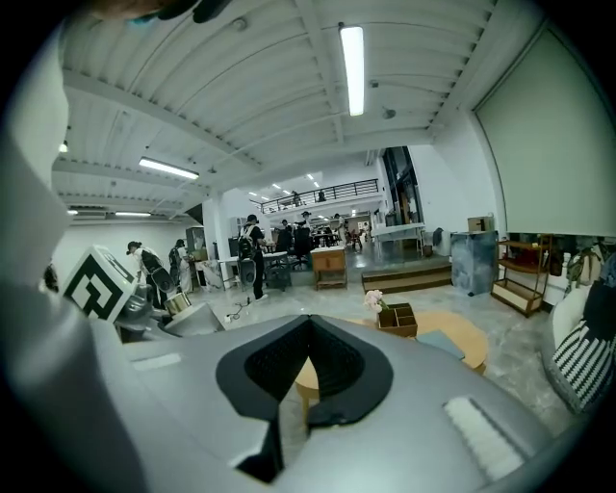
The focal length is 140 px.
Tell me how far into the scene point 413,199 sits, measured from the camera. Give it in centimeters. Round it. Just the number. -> 390
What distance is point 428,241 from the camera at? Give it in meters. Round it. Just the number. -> 2.62
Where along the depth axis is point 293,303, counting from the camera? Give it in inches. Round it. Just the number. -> 86
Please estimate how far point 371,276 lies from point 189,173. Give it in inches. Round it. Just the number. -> 147
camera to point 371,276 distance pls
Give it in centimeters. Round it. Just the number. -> 234
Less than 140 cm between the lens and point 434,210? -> no
